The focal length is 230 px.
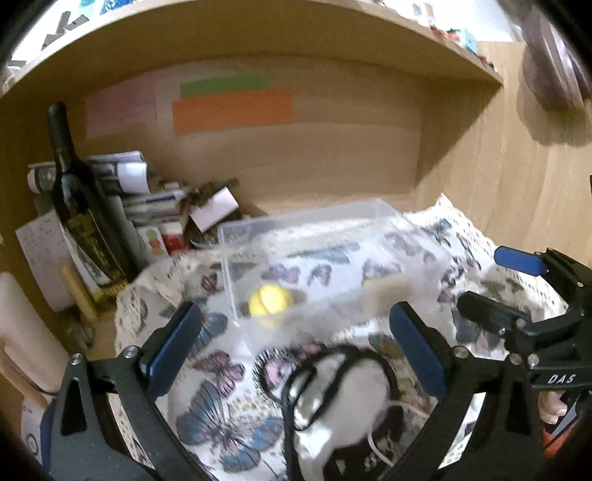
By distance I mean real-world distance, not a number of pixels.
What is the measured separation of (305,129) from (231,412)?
1.381 ft

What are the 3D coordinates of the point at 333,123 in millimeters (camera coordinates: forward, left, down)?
(382, -70, -216)

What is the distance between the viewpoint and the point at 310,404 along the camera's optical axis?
0.127 meters

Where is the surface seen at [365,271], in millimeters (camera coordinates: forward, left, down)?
(320, -102, 47)

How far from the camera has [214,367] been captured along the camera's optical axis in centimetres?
19.0

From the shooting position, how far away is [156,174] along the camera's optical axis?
0.324m

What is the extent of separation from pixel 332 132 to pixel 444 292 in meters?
0.336

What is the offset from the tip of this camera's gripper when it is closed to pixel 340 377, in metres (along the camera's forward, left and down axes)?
(0.008, -0.033, 0.064)

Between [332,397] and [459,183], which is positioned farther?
[459,183]

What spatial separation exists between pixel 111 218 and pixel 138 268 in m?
0.082

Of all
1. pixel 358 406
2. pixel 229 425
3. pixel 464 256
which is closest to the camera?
pixel 358 406

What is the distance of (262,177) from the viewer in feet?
1.305

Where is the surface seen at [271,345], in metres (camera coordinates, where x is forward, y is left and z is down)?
(0.202, 0.024, 0.102)

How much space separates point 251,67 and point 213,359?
413mm

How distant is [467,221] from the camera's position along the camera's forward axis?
36.4cm

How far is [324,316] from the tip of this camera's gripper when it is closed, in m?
0.083

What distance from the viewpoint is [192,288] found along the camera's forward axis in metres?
0.282

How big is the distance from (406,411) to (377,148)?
458 mm

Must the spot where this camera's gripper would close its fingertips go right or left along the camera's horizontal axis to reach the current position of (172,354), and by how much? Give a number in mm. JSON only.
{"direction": "left", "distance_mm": 49}

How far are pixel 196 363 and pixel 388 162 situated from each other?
1.654ft

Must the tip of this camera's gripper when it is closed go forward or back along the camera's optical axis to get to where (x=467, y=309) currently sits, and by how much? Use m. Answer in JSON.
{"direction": "back", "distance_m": 0.024}

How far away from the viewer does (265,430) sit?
14.1cm

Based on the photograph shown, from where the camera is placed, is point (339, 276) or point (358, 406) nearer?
point (358, 406)

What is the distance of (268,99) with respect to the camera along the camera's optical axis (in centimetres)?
32.8

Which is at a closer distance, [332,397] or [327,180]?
[332,397]

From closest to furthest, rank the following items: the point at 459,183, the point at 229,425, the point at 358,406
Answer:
the point at 358,406
the point at 229,425
the point at 459,183

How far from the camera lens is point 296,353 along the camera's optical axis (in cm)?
21.0
